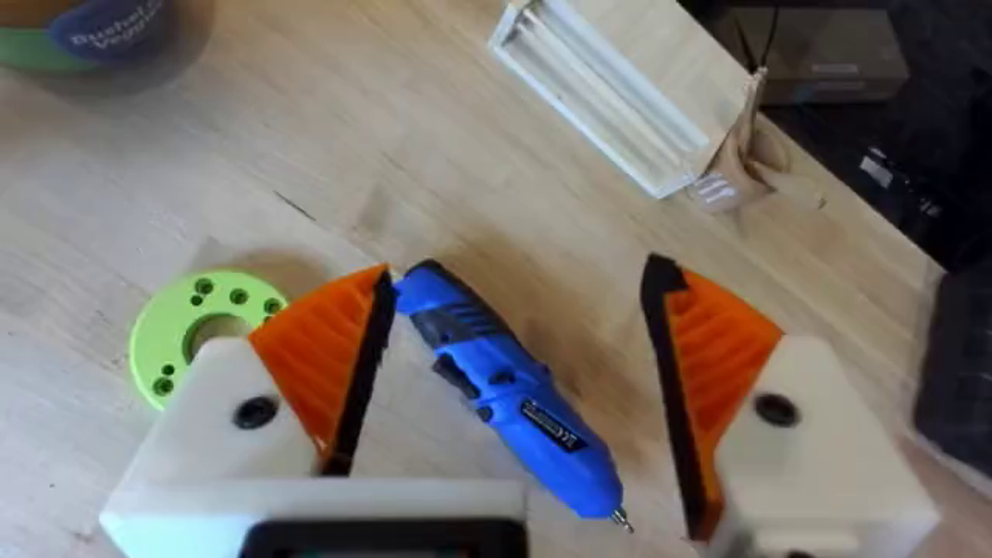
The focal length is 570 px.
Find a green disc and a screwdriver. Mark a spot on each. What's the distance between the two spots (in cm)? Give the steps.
Green disc: pixel (196, 316), depth ≈ 32.4 cm
Screwdriver: pixel (504, 386), depth ≈ 32.5 cm
Difference in the image plane ≈ 18.1 cm
Depth difference = 32.5 − 32.4 = 0.1 cm
Total distance = √(difference in the image plane² + depth difference²) = √(18.1² + 0.1²) = 18.1 cm
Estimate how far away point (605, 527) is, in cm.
39.5
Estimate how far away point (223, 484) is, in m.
0.100
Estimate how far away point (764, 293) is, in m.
0.494
